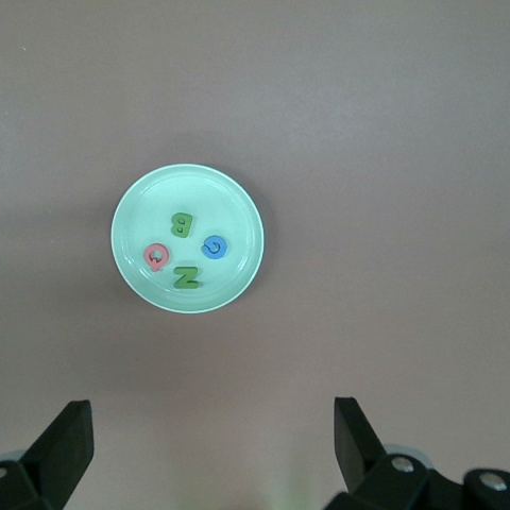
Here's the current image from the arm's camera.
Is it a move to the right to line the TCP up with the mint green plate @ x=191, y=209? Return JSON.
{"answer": false}

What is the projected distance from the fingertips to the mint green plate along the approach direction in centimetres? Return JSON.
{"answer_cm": 39.4}

